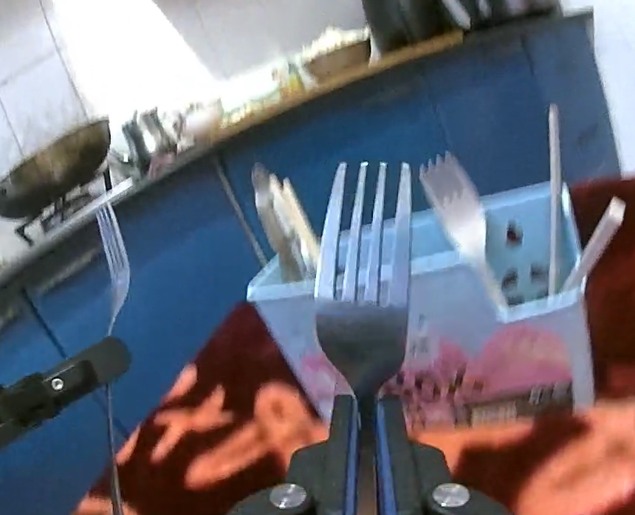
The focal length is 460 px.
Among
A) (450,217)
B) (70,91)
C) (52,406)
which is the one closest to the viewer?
(52,406)

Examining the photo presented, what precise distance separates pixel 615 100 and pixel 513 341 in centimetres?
143.5

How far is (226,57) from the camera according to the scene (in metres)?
1.188

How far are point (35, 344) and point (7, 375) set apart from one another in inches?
3.09

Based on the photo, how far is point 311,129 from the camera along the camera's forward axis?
79.3 cm

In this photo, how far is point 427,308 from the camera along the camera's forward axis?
218 mm

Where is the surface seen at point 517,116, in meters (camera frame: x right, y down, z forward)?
(0.492, -0.365, 1.023)

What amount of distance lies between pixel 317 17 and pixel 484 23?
51.5 cm

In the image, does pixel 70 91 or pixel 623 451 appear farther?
pixel 70 91

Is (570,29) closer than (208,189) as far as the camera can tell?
No

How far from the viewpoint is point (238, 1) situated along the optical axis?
3.838 ft

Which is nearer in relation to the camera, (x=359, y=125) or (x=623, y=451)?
(x=623, y=451)

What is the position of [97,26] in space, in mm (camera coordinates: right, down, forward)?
(-609, -633, 1017)

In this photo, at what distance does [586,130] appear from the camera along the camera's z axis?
3.845ft

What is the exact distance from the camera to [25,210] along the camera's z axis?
29.83 inches

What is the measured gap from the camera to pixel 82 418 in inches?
26.37

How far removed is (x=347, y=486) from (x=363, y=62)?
1.095 metres

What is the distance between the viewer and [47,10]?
37.08 inches

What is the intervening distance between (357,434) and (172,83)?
122.8 cm

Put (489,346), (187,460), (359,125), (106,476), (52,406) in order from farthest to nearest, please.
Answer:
(359,125)
(106,476)
(187,460)
(489,346)
(52,406)

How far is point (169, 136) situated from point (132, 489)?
0.923 m

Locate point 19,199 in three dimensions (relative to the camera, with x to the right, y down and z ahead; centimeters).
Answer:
(-56.6, -11.9, 72.0)

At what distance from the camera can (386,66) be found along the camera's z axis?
80.5 cm
